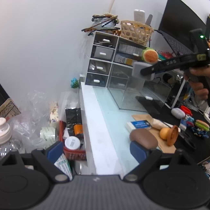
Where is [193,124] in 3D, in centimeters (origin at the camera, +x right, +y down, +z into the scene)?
(29.5, 5.7, 31.4)

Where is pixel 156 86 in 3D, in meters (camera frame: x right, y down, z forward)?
(0.132, -0.050, 0.284)

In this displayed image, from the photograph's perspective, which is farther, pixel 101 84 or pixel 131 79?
pixel 101 84

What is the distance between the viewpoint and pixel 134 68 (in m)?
0.300

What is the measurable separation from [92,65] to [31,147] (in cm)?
32.5

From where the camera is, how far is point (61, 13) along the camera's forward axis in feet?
1.204

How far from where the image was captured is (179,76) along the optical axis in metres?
0.364

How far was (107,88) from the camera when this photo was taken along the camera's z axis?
1.365 feet

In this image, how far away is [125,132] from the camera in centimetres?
23.1

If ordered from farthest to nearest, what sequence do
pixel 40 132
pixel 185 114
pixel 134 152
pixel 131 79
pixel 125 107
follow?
pixel 40 132, pixel 185 114, pixel 125 107, pixel 131 79, pixel 134 152

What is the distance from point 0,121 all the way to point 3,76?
0.383 metres

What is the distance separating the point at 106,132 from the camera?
216mm

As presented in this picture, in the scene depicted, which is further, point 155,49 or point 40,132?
point 155,49

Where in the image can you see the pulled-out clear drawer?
(139, 95)

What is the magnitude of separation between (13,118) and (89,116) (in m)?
0.307

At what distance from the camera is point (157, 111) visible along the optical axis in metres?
0.335

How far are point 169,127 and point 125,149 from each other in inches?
4.69

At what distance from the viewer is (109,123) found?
9.71 inches
